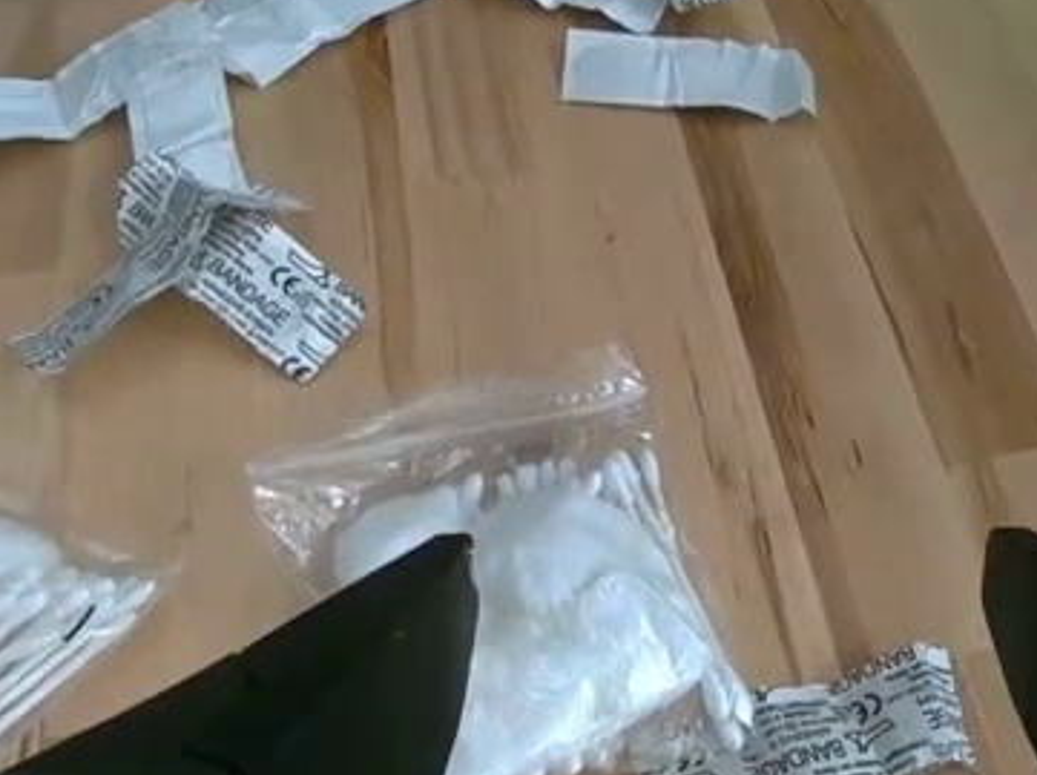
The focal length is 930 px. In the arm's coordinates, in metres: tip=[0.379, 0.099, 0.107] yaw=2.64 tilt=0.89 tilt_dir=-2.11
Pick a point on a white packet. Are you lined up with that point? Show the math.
White packet: pixel (515, 463)
Spot straight below the gripper: (687, 736)
Error right in the image: about -0.042 m
Error up in the image: about 0.067 m
Image right, in the arm's axes = (cos(yaw), sin(yaw)) = (cos(2.64), sin(2.64)) = (-0.877, 0.481)
Image up, in the arm's axes = (-sin(yaw), cos(yaw)) = (-0.481, -0.877)
Move = error right * image right + error up * image up = -0.042 * (-0.877, 0.481) + 0.067 * (-0.481, -0.877) = (0.005, -0.079) m
Goal = tip + move = (0.379, 0.099) + (0.005, -0.079) = (0.384, 0.020) m
Length of the move = sqrt(0.005^2 + (-0.079)^2) = 0.079 m
Lined up (within 0.02 m)? 0.079 >= 0.02, so no
